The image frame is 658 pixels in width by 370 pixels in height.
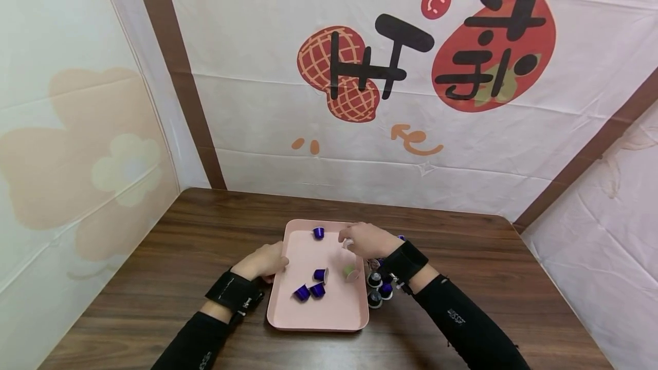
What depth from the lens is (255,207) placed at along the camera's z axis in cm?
70.9

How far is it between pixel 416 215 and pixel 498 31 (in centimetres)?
52.3

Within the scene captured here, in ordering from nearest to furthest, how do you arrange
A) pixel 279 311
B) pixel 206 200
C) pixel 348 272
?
pixel 279 311 < pixel 348 272 < pixel 206 200

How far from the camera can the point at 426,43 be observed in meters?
0.473

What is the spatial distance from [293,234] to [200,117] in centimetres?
37.5

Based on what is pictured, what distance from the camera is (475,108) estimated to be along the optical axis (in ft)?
1.869

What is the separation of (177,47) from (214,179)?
37.7 centimetres

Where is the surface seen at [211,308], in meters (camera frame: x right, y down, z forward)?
(-0.202, 0.217, 0.387)

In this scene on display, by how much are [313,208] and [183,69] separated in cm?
46.9

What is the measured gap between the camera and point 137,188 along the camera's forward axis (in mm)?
516

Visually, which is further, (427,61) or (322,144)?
(322,144)

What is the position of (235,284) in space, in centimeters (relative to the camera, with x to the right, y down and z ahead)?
(-17.5, 18.4, 41.0)

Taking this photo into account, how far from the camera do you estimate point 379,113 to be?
570 millimetres

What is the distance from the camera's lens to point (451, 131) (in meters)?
0.610

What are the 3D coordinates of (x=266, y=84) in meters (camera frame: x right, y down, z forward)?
(-0.151, -0.225, 0.502)

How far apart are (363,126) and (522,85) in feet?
1.165

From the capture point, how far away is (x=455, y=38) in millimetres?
470

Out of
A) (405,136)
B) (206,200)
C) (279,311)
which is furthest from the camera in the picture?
(206,200)

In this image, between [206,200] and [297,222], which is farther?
[206,200]

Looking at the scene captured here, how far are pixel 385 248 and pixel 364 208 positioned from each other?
32.4cm

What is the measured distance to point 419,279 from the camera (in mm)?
400

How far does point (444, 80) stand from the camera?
0.526 metres

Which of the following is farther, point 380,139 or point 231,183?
point 231,183
